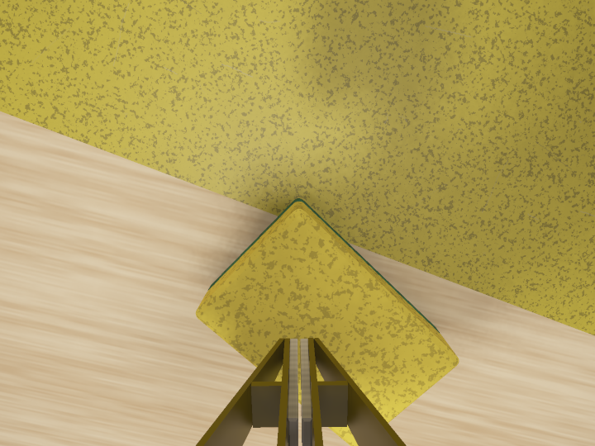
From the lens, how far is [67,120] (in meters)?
0.143

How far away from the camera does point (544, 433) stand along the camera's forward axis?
17.8 cm

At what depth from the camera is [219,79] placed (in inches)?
5.51

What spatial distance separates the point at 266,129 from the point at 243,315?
7.0 cm

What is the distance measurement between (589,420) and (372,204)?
150 mm

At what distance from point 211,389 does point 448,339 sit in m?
0.109

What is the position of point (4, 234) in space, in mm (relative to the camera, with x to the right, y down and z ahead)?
(-121, 5, 154)

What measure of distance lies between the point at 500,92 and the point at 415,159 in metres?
0.040

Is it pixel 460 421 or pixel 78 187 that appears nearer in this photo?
pixel 78 187

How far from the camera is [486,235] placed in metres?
0.154

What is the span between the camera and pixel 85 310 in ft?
0.532

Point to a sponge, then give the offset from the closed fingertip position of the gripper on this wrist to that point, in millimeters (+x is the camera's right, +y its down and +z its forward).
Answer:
(329, 307), offset (11, -8, 21)

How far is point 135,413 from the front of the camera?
0.571 ft

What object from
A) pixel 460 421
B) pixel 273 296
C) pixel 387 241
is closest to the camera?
pixel 273 296

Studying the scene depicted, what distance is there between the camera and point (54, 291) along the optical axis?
0.160 metres

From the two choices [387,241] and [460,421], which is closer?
[387,241]

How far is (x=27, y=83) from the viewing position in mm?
140

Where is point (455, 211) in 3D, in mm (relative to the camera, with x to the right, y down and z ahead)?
(64, -5, 152)
